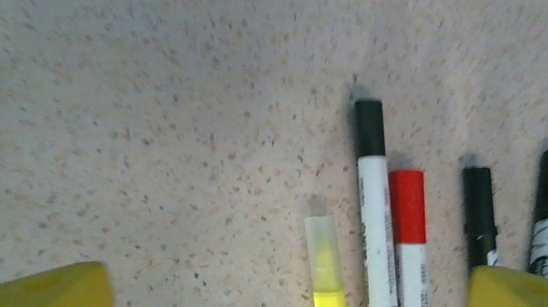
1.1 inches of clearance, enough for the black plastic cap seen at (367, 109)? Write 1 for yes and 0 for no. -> 1
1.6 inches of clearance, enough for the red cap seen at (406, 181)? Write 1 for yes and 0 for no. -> 1
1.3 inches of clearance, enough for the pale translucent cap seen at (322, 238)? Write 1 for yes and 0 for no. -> 1
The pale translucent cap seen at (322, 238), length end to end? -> About 1.4 inches.
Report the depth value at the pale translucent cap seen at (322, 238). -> Maybe 8.0 inches.
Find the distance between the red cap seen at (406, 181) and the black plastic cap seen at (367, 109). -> Looks like 1.7 inches.
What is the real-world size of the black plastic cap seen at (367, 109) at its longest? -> My estimate is 1.2 inches.
